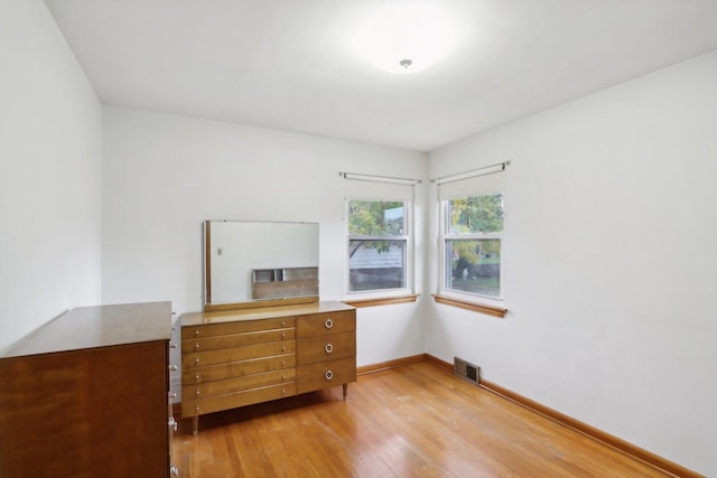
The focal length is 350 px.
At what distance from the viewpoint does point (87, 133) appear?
2.26 m

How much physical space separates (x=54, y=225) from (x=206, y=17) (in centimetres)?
122

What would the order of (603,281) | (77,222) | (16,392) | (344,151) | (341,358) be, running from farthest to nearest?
(344,151), (341,358), (603,281), (77,222), (16,392)

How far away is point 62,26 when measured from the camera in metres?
1.69

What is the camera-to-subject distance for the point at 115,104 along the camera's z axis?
105 inches

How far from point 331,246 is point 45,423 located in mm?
2612

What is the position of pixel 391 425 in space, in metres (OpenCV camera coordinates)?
(0.25, 1.42, 2.64)

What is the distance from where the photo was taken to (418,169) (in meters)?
4.07

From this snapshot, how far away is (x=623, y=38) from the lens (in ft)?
5.86

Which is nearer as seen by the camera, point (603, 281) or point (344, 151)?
point (603, 281)

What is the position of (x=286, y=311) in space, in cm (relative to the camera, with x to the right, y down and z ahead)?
(-62, 62, 298)

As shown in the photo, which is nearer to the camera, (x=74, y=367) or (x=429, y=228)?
(x=74, y=367)

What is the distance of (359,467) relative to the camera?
2.15m

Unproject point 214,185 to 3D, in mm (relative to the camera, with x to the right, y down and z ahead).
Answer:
(-1248, -466, 3021)

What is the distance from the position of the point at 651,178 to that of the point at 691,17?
2.99ft

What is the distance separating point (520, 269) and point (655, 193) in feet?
3.65

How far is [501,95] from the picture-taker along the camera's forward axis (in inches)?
98.4

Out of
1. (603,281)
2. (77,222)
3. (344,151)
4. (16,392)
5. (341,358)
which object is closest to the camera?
(16,392)

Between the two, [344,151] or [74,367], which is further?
[344,151]

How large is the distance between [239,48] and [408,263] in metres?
2.80

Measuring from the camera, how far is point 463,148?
360 cm

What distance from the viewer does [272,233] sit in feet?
10.6

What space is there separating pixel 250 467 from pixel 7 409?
1.47 m
